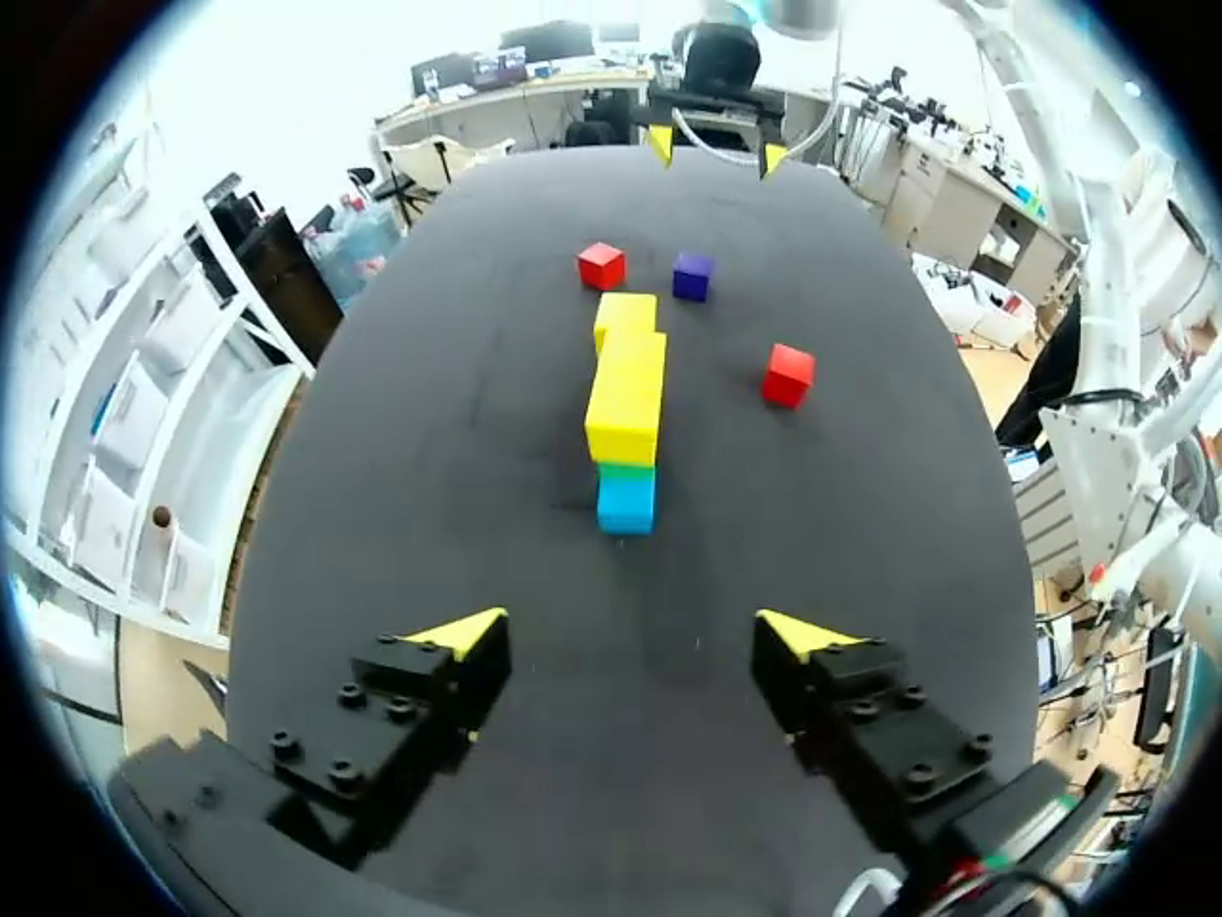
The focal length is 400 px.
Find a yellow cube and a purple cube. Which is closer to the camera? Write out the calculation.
Yellow cube: at (621, 310), depth ≈ 20.6 cm
Purple cube: at (694, 268), depth ≈ 31.5 cm
Comparison: 20.6 < 31.5
Closer to the camera: yellow cube
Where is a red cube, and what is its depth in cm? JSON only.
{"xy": [791, 367], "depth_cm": 26.3}
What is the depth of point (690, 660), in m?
0.21
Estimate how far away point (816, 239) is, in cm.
40.0
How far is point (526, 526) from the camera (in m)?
0.24
